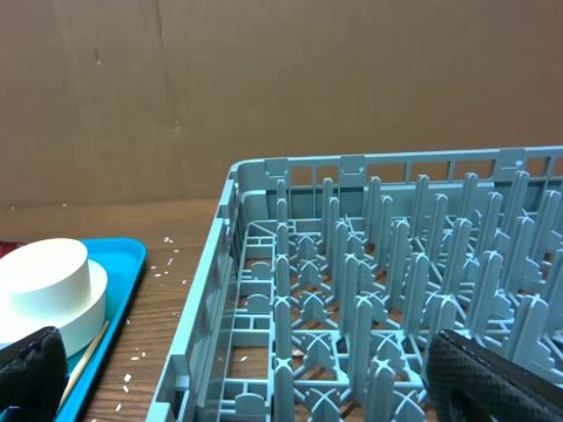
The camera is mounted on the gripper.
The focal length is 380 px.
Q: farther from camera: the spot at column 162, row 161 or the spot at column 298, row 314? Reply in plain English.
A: the spot at column 162, row 161
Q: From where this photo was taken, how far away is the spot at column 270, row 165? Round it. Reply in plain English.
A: Around 49 cm.
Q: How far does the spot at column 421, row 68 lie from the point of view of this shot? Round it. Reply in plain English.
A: Around 57 cm.
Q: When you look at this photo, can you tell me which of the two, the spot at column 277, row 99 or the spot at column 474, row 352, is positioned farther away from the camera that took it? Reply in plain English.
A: The farther one is the spot at column 277, row 99.
